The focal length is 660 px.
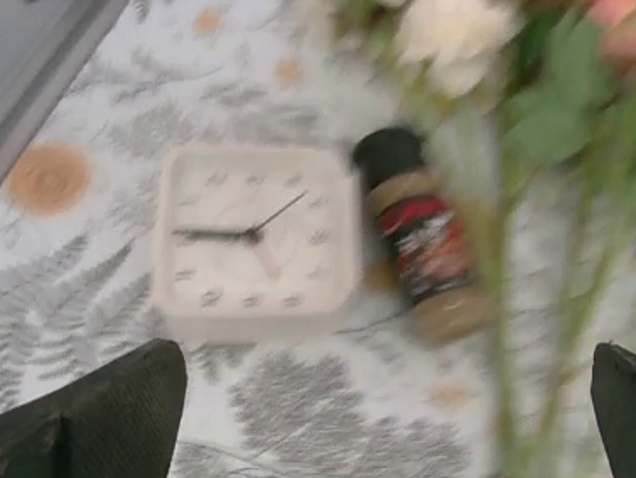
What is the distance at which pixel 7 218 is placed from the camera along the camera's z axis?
0.339 meters

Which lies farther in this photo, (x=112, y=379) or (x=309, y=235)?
(x=309, y=235)

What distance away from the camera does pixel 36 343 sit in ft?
1.022

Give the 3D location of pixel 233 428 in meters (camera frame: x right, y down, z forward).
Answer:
(-0.037, 0.085, 0.297)

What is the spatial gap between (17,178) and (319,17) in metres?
0.194

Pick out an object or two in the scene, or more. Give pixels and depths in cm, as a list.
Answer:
- white square clock [255, 242]: 30.2 cm
- small dark-capped jar [420, 239]: 30.3 cm

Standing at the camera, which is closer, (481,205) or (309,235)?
(309,235)

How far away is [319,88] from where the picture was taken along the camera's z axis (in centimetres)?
38.6

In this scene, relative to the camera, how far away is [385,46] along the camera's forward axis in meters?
0.369

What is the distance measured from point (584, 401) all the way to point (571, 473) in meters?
0.037

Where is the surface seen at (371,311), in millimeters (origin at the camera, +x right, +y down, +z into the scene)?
(27, 36, 325)

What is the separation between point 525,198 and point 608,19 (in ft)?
0.329

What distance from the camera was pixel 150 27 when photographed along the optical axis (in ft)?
1.313

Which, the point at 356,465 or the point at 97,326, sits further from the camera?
the point at 97,326

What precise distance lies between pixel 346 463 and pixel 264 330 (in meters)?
0.071

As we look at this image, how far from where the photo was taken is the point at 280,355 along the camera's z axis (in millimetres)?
314

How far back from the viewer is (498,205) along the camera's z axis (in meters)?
0.354

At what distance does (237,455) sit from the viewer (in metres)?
0.292
